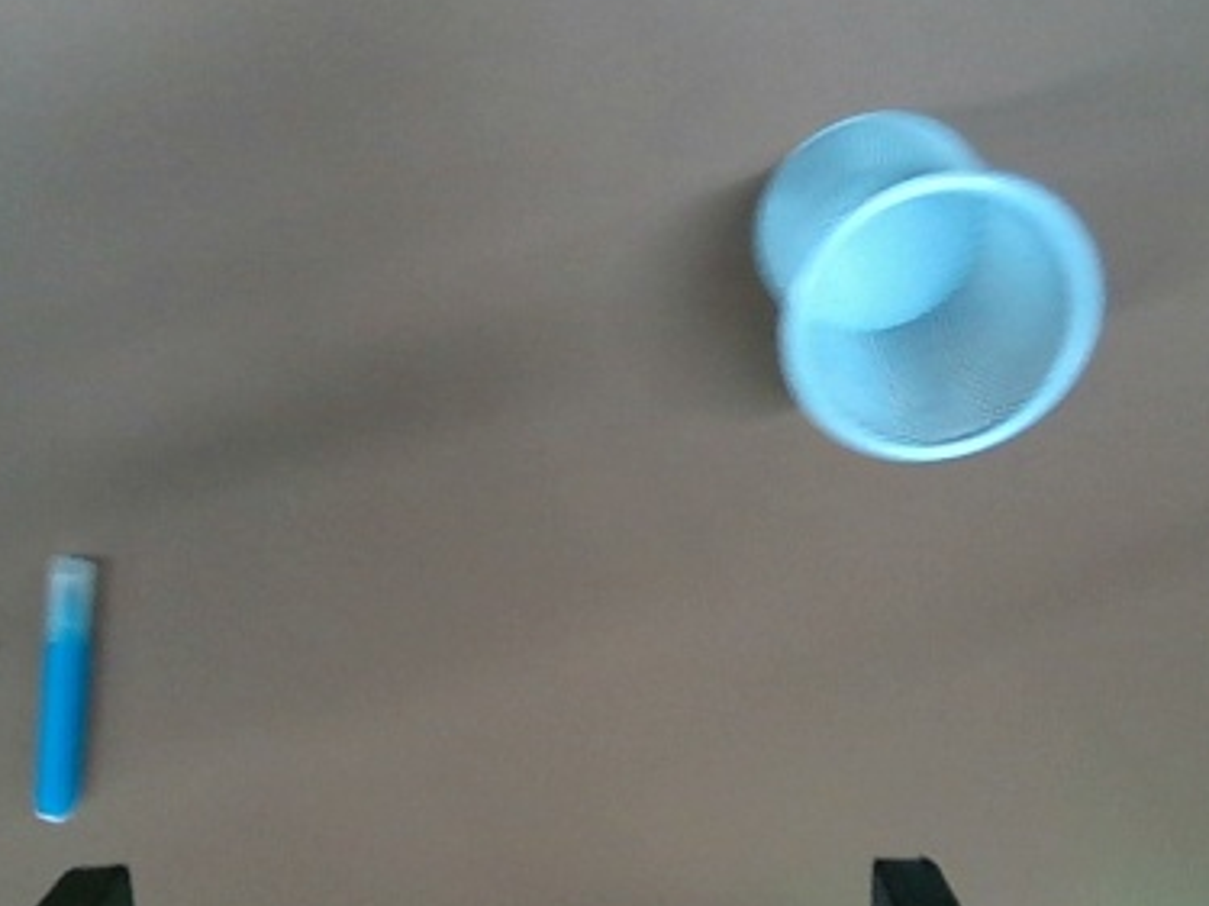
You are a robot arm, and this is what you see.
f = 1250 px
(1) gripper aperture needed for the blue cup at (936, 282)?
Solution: 8.8 cm
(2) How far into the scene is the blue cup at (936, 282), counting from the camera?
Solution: 44.7 cm
